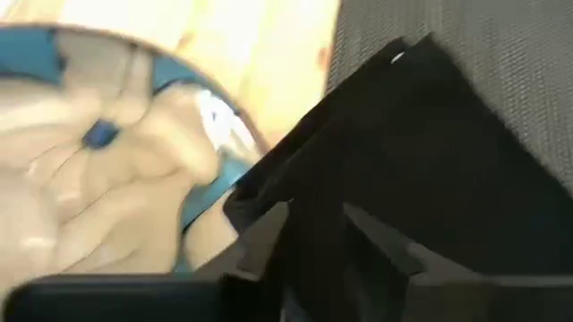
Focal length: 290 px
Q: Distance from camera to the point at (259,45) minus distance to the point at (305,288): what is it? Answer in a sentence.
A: The camera's distance to the point at (259,45) is greater than its distance to the point at (305,288) by 0.042 m.
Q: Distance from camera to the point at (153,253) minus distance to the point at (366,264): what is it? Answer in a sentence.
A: The camera's distance to the point at (153,253) is greater than its distance to the point at (366,264) by 0.064 m.
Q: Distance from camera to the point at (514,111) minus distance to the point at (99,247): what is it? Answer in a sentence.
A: The camera's distance to the point at (514,111) is greater than its distance to the point at (99,247) by 0.108 m.
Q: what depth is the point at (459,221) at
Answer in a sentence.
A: The range from the camera to the point at (459,221) is 0.205 m.
